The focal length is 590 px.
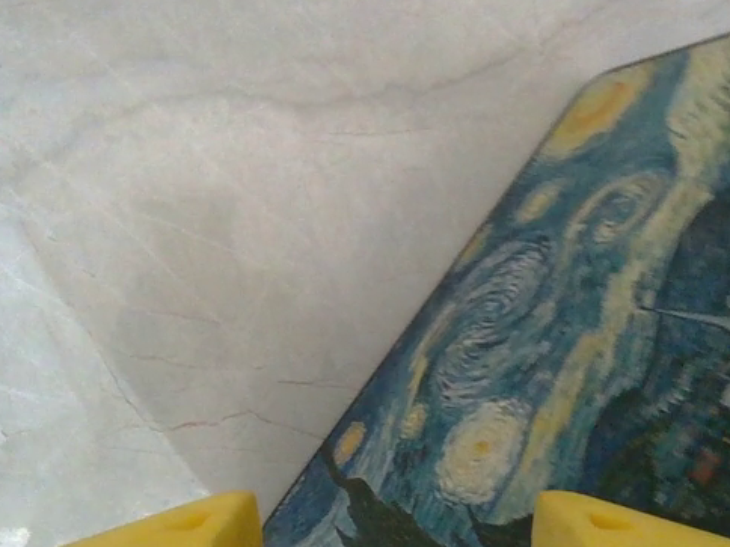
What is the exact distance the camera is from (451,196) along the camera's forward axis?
9.78 inches

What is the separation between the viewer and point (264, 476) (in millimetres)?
235

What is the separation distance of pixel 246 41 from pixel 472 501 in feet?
0.579

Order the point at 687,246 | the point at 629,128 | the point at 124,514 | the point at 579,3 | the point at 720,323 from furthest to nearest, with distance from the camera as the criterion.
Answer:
the point at 579,3
the point at 124,514
the point at 629,128
the point at 687,246
the point at 720,323

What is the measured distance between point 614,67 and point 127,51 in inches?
7.99

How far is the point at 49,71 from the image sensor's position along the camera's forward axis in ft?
0.675

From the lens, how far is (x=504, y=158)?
254 mm

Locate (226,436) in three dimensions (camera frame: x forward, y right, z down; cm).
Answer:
(23.0, -5.3, 6.3)

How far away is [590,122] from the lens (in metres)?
0.228

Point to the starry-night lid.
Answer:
(643, 312)

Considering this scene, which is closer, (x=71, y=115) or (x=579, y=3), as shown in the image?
(x=71, y=115)

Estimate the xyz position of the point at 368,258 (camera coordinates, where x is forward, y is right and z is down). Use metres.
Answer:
(0.240, 0.002, -0.006)

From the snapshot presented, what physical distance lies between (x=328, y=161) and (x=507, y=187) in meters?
0.079

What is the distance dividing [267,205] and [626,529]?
0.593 feet

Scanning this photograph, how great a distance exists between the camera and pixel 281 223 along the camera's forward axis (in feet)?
0.755

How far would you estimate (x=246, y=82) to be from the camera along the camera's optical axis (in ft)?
0.732

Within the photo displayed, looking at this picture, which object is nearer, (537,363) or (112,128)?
(537,363)

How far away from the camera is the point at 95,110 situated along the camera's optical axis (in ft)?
0.690
